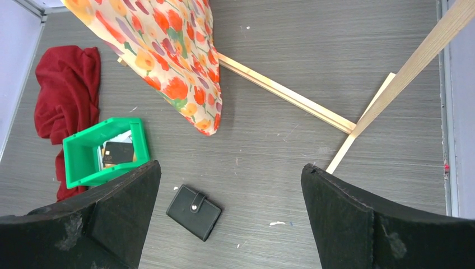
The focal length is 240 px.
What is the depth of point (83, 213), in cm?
7.5
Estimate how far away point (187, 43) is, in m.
0.41
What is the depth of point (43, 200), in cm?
63.8
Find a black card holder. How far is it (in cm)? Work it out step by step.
Location: (192, 210)
Edges: (175, 197), (214, 225)
Apparent size = sqrt((214 - 175)**2 + (225 - 197)**2) = 48 px
Physical size ~ 10.4 cm
Distance from the camera = focal length * physical size / apparent size = 240 * 10.4 / 48 = 52.0 cm
